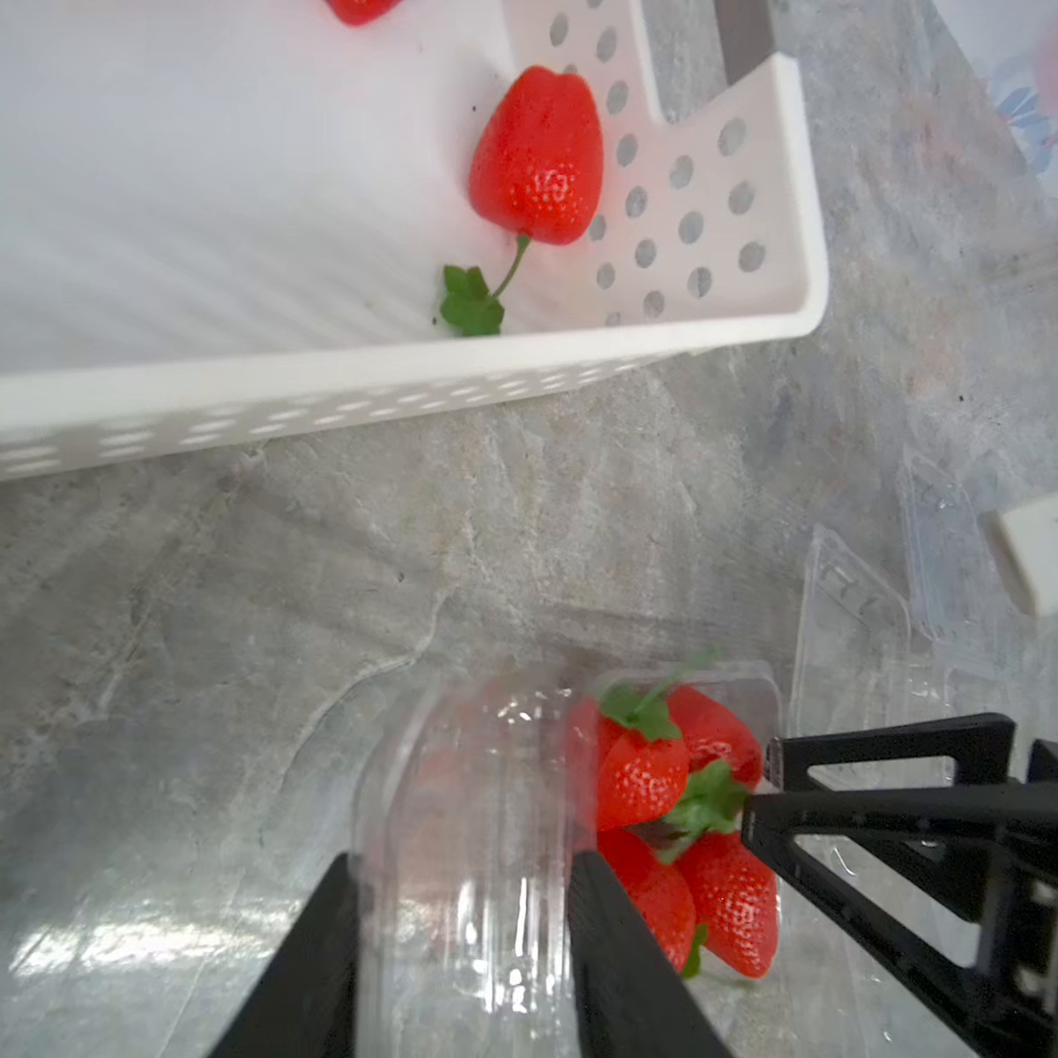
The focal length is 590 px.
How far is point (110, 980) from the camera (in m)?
0.130
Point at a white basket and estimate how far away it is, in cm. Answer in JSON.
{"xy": [34, 236], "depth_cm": 13.0}
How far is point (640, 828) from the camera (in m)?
0.185
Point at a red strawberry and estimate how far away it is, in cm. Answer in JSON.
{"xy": [733, 883], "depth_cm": 19.2}
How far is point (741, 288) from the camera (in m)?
0.160
